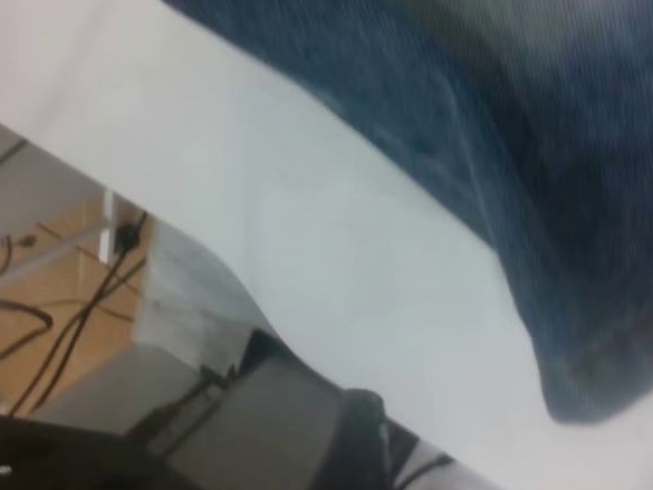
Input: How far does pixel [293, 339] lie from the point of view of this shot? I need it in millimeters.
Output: Depth: 251 millimeters.
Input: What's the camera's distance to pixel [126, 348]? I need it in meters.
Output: Depth: 0.756 meters.
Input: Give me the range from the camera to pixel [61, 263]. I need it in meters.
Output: The depth is 1.538 meters.
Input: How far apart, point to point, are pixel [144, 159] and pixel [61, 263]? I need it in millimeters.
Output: I get 1391 millimeters.
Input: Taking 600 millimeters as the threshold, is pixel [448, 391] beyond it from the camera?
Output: No.
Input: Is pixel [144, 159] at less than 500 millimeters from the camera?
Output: Yes.
